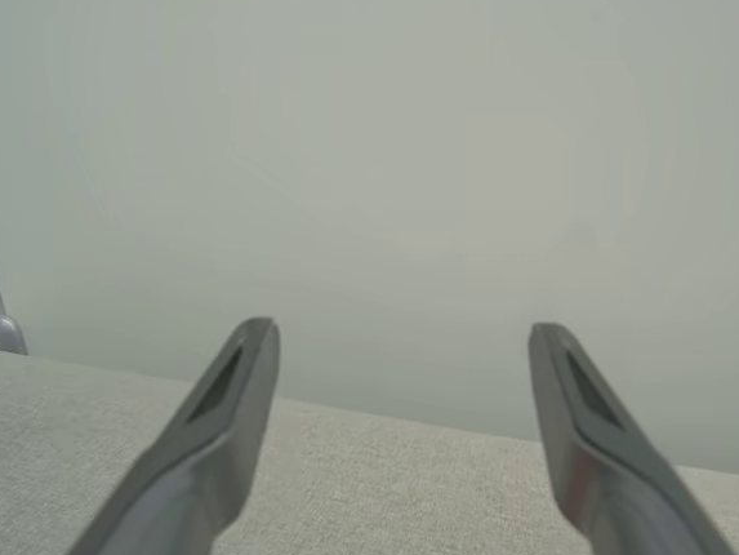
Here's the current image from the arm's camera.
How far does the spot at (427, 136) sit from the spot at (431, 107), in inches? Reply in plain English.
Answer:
A straight line from the spot at (431, 107) to the spot at (427, 136) would be 1.0 inches long.
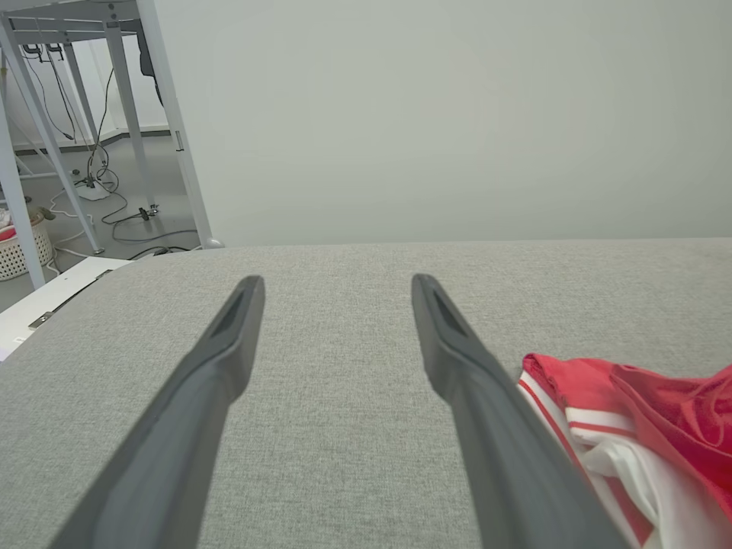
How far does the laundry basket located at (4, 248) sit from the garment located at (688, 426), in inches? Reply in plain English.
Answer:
A straight line from the garment located at (688, 426) to the laundry basket located at (4, 248) would be 60.9 inches long.
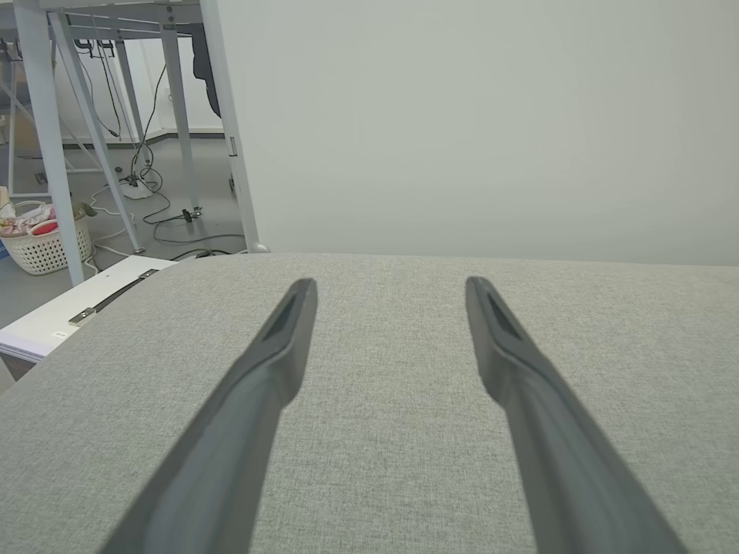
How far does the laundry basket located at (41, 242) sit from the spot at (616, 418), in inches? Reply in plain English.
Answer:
A straight line from the spot at (616, 418) to the laundry basket located at (41, 242) would be 59.7 inches long.
